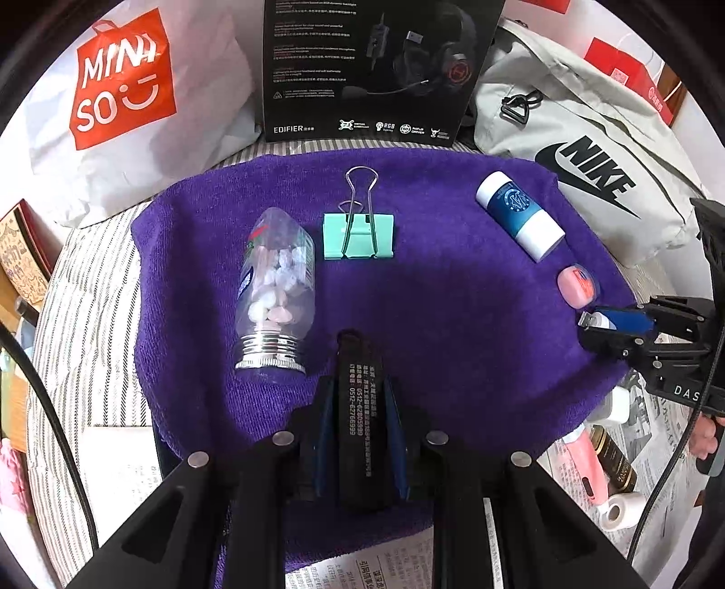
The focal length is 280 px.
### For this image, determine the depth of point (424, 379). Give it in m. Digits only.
0.134

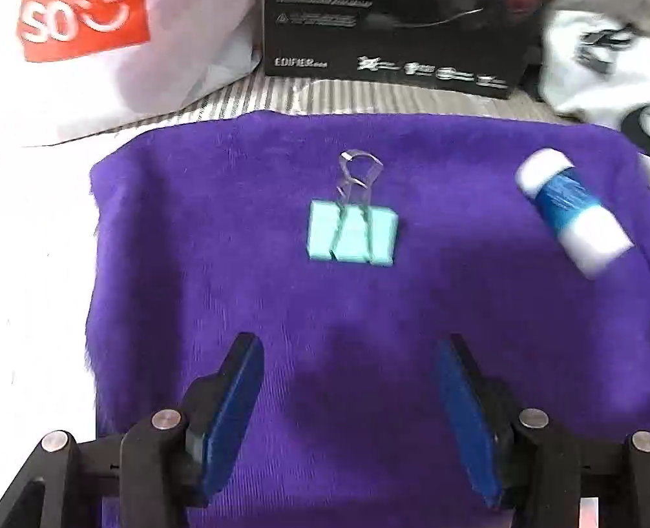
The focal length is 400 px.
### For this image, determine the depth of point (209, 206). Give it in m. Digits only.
0.206

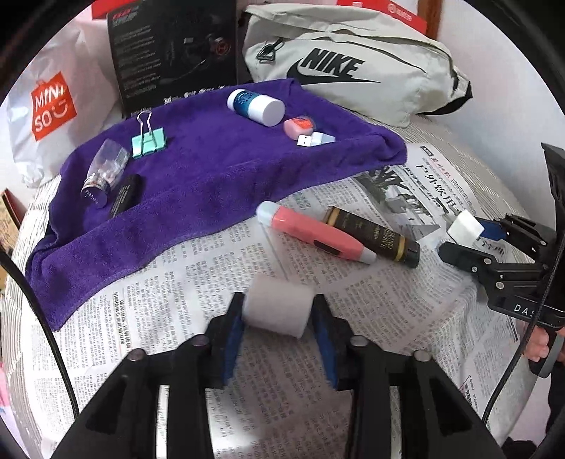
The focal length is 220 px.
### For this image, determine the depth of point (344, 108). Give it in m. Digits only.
0.301

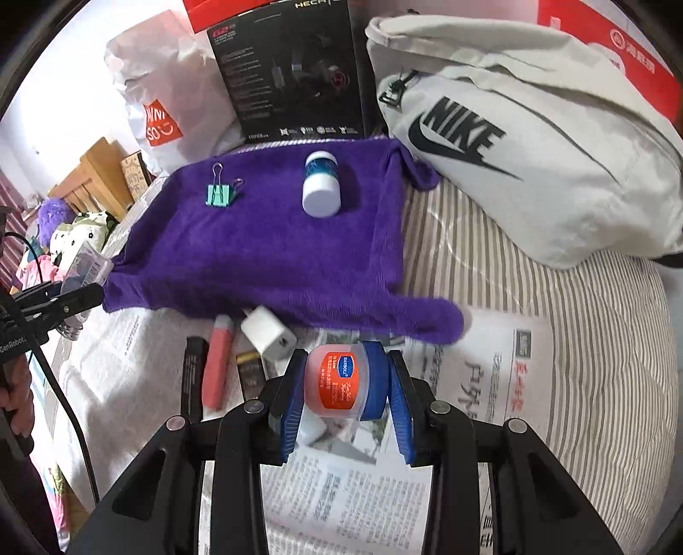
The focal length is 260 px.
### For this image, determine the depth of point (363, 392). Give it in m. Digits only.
0.102

